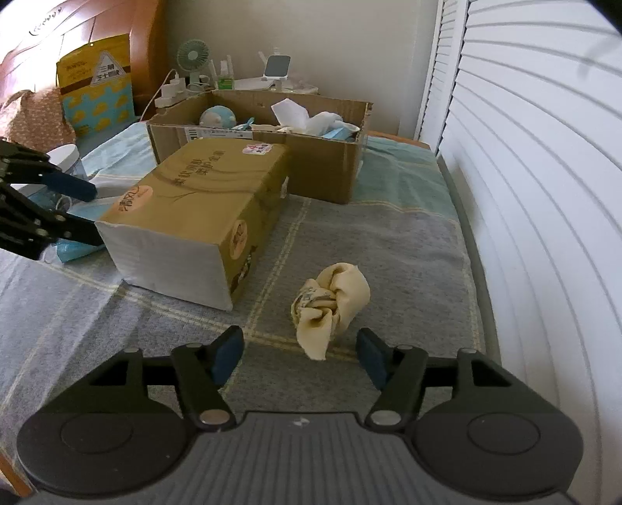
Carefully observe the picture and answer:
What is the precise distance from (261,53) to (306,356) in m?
0.965

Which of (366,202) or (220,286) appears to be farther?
(366,202)

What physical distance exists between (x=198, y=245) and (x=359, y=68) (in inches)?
35.60

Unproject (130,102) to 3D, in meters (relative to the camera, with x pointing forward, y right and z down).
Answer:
(0.719, -0.566, -0.543)

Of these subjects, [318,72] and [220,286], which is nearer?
[220,286]

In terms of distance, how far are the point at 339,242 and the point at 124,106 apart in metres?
0.928

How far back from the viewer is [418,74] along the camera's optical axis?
69.7 cm

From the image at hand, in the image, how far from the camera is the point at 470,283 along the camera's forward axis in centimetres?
20.1

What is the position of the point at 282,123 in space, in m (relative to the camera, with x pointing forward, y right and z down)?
(0.288, -0.021, -0.156)

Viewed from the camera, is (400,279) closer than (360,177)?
Yes

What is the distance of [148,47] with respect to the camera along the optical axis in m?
0.616

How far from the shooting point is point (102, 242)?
0.601 ft

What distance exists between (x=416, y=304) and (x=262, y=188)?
127 mm

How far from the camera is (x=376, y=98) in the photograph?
0.813 meters

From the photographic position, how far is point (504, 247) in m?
0.194

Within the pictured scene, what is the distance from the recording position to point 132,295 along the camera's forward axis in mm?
183

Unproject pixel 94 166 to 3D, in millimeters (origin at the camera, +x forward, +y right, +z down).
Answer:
(340, -318, -154)

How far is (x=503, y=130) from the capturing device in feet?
0.657

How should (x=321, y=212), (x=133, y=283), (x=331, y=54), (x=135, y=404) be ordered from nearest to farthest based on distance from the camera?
(x=135, y=404) → (x=133, y=283) → (x=321, y=212) → (x=331, y=54)

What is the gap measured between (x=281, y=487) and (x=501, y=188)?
26.9cm

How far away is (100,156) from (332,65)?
2.459ft

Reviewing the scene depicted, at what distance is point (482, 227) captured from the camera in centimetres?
24.0

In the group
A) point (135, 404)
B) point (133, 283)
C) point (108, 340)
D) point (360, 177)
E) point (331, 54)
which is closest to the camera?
point (135, 404)
